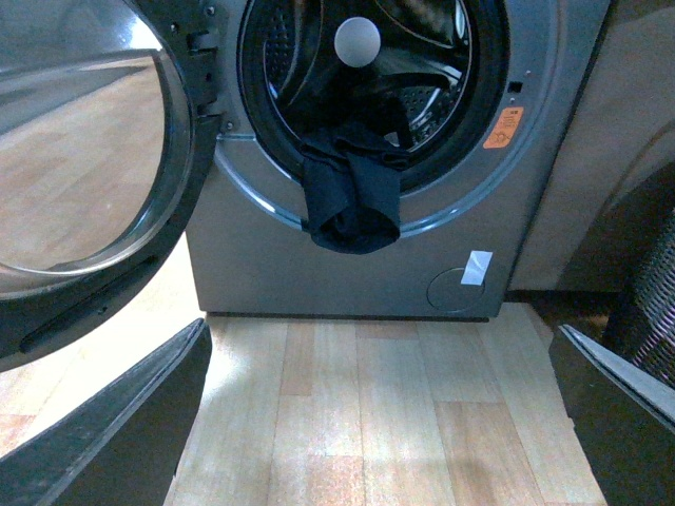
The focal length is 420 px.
From the camera's point of view, is the spot at (158, 95) or the spot at (482, 99) farther away? -> the spot at (482, 99)
Depth reading at the spot at (620, 200), in millimeters? Roughly is fine. Spell it out. -> seven hundred twenty-seven millimetres
Tell which is farther away: the spot at (93, 295) or the spot at (559, 154). -> the spot at (559, 154)
How far from the camera would you say the spot at (227, 98) is, in millimeters? Roughly is fine. Spell it out. -> six hundred seven millimetres
How far does the camera sit from the spot at (148, 434), in millimeters? Roughly is fine. Spell it out. -> seventy-five millimetres
The spot at (93, 295) and the spot at (559, 154): distance, in millimeters? Roughly is fine. Spell it out. -> seven hundred eight millimetres
